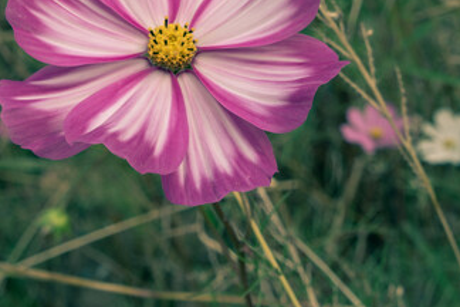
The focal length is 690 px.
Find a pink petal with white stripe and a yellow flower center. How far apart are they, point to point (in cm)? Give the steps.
Pink petal with white stripe: pixel (54, 103), depth ≈ 15.7 cm
Yellow flower center: pixel (171, 46), depth ≈ 16.7 cm
Offset across the image ≈ 2.9 cm
Depth offset = 16.7 - 15.7 = 1.0 cm
Straight-line distance = sqrt(offset across the image^2 + depth offset^2) = sqrt(2.9^2 + 1.0^2) = 3.1 cm
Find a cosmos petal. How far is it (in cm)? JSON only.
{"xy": [269, 80], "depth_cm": 16.0}
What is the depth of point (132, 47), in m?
0.176
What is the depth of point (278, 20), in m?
0.160
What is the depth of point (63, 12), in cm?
16.5
